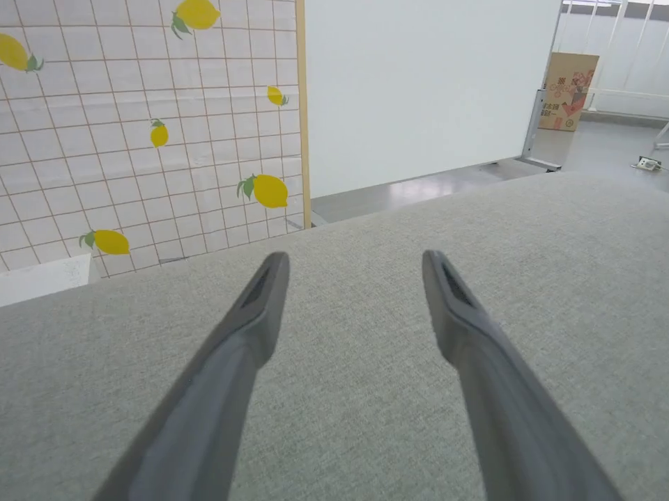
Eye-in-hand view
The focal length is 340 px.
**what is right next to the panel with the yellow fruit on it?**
a plain white board is right next to it.

**What is the distance between the camera and the lemon-patterned tiled panel at pixel (106, 139) in centimetres? Answer in JSON.**
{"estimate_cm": 59.6}

**what depth is the surface at (642, 79) at
Give it in centimetres. Answer in JSON.**
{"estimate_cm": 243.7}

**Between the surface at (548, 39) and the cardboard box at pixel (567, 91), how much farther out is the latter in centimetres? Answer in JSON.**
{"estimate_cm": 91.7}

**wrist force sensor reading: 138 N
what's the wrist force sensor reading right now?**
138 N

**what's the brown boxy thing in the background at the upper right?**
it's a cardboard box with some printing on it.

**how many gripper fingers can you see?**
there are two gripper fingers in view.

